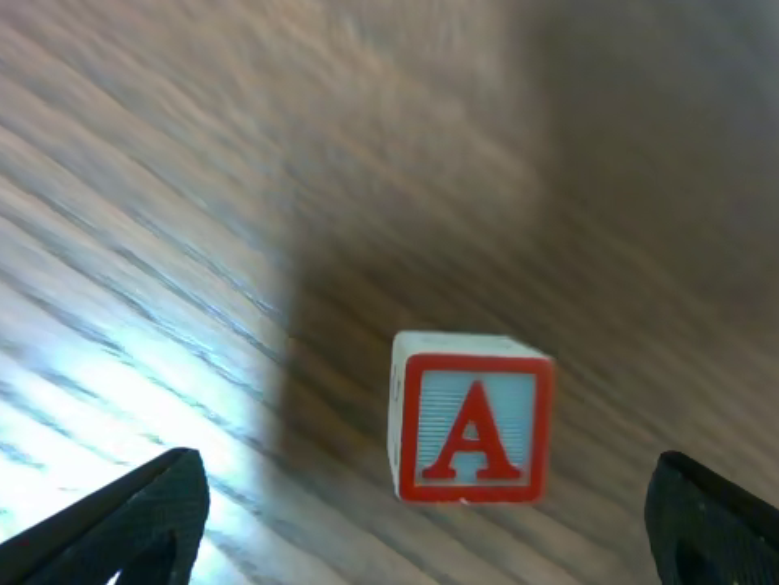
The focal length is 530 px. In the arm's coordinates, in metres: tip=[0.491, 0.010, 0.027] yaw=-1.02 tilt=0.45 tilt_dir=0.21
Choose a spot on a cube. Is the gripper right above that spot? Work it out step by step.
Cube: pixel (471, 439)
Where the gripper would land: (413, 469)
Error right in the picture ≈ 0.011 m
Error up in the picture ≈ 0.005 m
Picture right, in the arm's axes = (cos(yaw), sin(yaw)) = (cos(-1.02), sin(-1.02)) = (0.523, -0.852)
Picture up, in the arm's axes = (-sin(yaw), cos(yaw)) = (0.852, 0.523)
Move = error right * picture right + error up * picture up = 0.011 * (0.523, -0.852) + 0.005 * (0.852, 0.523) = (0.010, -0.007) m
New position = tip + move = (0.491, 0.010) + (0.010, -0.007) = (0.501, 0.003) m
Length of the move = sqrt(0.010^2 + (-0.007)^2) = 0.012 m
Lined up (within 0.02 m)? 0.012 < 0.02, so yes
